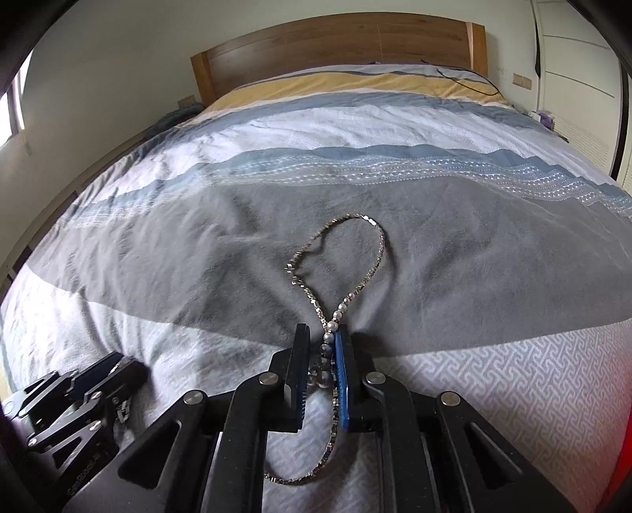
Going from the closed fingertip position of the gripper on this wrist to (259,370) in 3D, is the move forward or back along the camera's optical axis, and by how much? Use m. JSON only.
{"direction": "back", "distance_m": 0.024}

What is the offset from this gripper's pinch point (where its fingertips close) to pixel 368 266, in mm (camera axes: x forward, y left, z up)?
(8, -25, 38)

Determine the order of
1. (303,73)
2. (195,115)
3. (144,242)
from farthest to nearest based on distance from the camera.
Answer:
(195,115) > (303,73) > (144,242)

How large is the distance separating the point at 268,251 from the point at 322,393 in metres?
0.096

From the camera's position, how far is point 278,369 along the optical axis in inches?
3.40

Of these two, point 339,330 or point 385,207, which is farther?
point 385,207

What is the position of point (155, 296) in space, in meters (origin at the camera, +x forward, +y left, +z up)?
(0.144, 0.119, -0.019)

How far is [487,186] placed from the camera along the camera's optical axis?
179 millimetres

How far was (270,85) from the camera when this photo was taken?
88.5 cm

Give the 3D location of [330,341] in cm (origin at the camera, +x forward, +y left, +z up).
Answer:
(10.8, -0.4, -3.3)

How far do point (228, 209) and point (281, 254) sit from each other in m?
0.086

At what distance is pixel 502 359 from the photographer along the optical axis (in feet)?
0.276

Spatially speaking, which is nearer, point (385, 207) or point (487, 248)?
point (487, 248)

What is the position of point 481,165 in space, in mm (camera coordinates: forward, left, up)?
(214, -181, 118)

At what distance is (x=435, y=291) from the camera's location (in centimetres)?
11.7

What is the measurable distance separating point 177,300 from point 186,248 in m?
0.054

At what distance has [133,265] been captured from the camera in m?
0.177

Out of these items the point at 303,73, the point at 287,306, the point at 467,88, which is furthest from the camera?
the point at 303,73

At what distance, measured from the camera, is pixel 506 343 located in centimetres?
8.8

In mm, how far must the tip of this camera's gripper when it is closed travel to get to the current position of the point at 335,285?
28

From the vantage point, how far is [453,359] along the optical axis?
0.301 feet

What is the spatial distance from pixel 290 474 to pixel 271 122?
576 millimetres

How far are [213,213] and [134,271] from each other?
92 mm

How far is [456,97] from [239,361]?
43.36 inches

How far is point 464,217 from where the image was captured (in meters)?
0.153

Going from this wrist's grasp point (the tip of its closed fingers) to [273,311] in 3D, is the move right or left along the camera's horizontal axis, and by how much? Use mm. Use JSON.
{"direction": "left", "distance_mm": 27}

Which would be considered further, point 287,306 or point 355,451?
point 287,306
